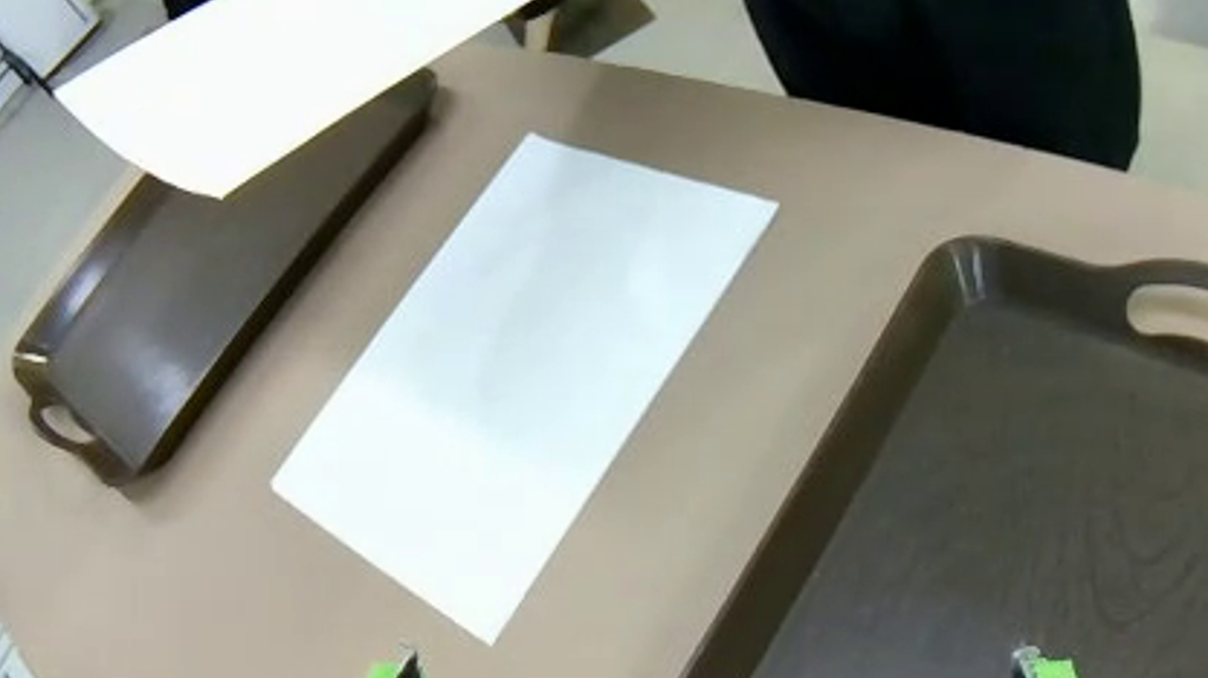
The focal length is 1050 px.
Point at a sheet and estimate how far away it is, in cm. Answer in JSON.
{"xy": [450, 462], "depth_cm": 58.5}
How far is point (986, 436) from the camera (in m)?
0.484
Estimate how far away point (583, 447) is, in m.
0.560
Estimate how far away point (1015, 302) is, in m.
0.510
